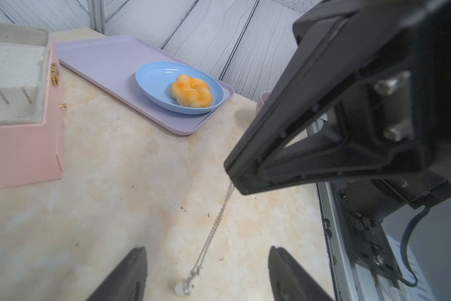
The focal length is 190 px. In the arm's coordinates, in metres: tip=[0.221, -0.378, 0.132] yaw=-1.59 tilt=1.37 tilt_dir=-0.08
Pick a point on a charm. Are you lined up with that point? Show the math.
Charm: at (184, 288)
Spot straight below the gripper: below the image
Offset right in the image ≈ 0.016 m
Offset up in the image ≈ 0.018 m
Image right, in the arm's axes = (cos(yaw), sin(yaw)) = (cos(-1.59), sin(-1.59)) = (-0.019, -1.000)
Image up, in the arm's axes = (-sin(yaw), cos(yaw)) = (1.000, -0.019)
Move = offset right × image right + offset up × image up = 0.016 × (-0.019, -1.000) + 0.018 × (1.000, -0.019) = (0.018, -0.016) m
Target = tip + move = (0.221, -0.378) + (0.018, -0.016) = (0.239, -0.394) m
Length of the move = √(0.018² + (-0.016)²) = 0.024 m
Lined up (within 0.02 m)? 0.024 ≥ 0.02, so no
